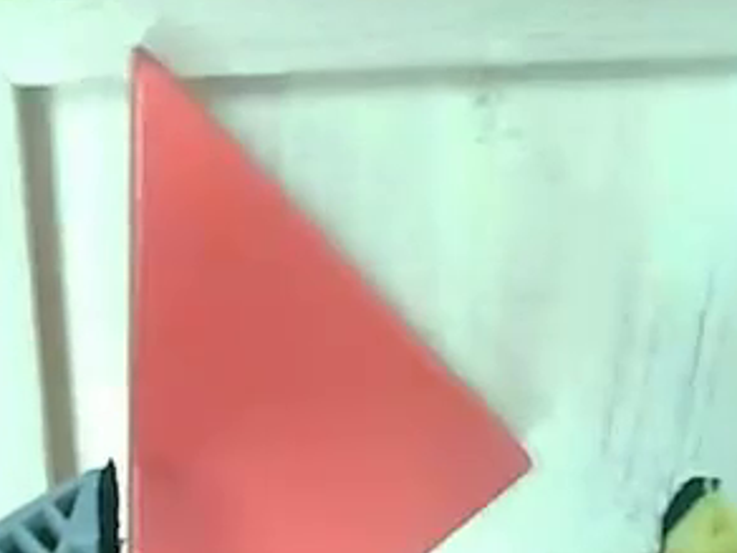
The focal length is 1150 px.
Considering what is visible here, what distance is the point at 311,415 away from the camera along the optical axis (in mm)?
135

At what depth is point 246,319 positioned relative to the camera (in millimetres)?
130

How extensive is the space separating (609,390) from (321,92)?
0.05 meters

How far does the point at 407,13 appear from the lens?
0.418ft

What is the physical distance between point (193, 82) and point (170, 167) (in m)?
0.01

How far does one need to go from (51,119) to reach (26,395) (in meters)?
0.03

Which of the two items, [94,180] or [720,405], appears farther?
[720,405]

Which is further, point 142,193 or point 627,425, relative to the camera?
point 627,425

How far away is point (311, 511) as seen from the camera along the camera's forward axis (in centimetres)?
13.8

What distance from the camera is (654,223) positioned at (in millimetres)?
139

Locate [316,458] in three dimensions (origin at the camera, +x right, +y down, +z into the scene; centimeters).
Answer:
(-0.6, 2.2, 13.6)

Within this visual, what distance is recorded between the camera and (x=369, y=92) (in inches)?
5.07

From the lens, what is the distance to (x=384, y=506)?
139 millimetres

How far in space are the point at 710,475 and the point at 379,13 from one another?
70 millimetres

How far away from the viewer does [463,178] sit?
0.13 meters

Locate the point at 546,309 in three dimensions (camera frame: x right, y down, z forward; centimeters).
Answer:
(2.0, 0.4, 14.0)

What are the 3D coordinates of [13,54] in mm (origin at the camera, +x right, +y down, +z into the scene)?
(-38, -24, 121)

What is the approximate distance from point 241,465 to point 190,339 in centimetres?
1.7

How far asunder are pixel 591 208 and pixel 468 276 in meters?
0.02

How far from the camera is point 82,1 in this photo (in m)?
0.12
